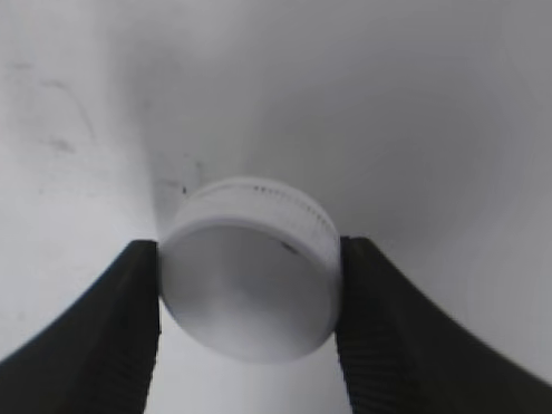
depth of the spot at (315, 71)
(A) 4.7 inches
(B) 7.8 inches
A
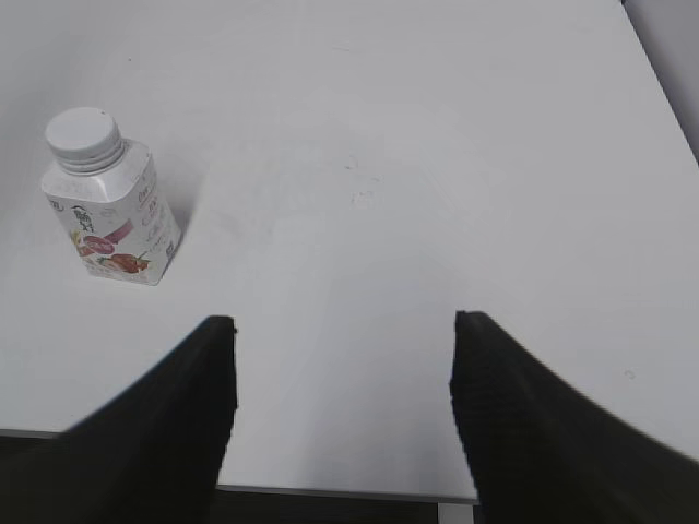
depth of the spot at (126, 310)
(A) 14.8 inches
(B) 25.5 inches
A
